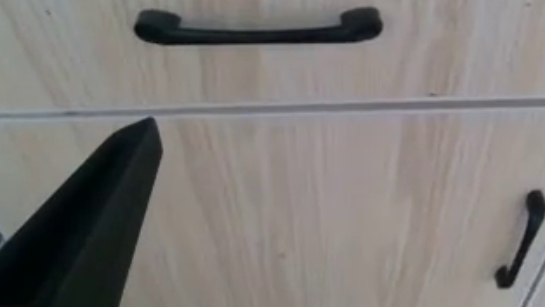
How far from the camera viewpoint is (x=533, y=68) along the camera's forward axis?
359 mm

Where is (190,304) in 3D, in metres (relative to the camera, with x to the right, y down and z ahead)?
(-0.081, 0.152, 0.588)

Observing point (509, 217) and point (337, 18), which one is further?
point (509, 217)

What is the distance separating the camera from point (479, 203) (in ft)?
1.528

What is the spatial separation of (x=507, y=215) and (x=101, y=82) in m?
0.342

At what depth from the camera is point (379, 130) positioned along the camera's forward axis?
406 mm

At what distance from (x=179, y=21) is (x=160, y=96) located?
6.4cm

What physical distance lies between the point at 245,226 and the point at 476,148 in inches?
8.06

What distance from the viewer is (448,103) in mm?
386

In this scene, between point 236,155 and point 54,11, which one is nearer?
point 54,11

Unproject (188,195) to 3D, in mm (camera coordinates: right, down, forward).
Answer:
(-65, 33, 466)

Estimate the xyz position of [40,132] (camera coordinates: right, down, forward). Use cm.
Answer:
(-15.4, -1.4, 40.6)

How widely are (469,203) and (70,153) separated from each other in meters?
0.314

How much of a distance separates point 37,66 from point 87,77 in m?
0.028

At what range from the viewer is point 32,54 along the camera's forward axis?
13.74 inches

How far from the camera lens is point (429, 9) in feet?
1.055

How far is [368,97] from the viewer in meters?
0.380

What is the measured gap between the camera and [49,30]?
334 millimetres

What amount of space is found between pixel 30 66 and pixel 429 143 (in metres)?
0.270

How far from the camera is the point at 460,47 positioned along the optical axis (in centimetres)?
34.5

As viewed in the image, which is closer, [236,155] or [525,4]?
[525,4]
